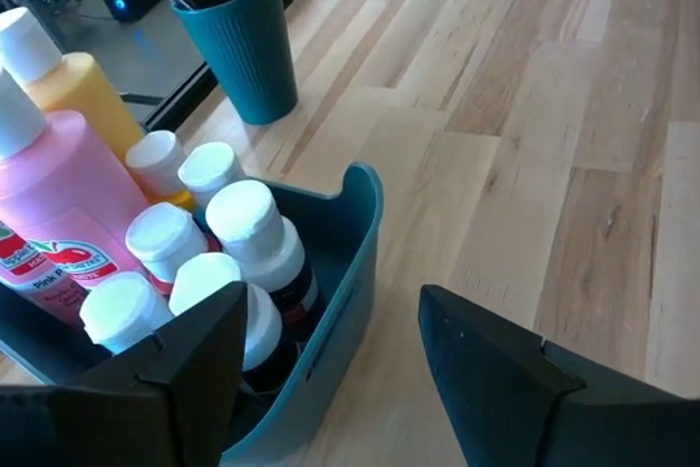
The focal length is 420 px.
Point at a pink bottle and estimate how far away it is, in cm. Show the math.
Location: (51, 180)
Endpoints: (7, 224), (86, 125)
Apparent span = √((86 − 7)² + (224 − 125)²) = 127 px
Physical span ≈ 4.7 cm
Depth = focal length × physical span ÷ apparent span = 420 × 4.7 ÷ 127 = 15.5 cm
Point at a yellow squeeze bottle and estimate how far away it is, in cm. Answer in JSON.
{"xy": [62, 79], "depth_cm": 18.5}
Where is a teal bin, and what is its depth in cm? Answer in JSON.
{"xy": [237, 33], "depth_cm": 29.4}
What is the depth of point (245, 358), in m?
0.154
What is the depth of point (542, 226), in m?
0.236
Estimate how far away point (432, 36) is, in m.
0.380
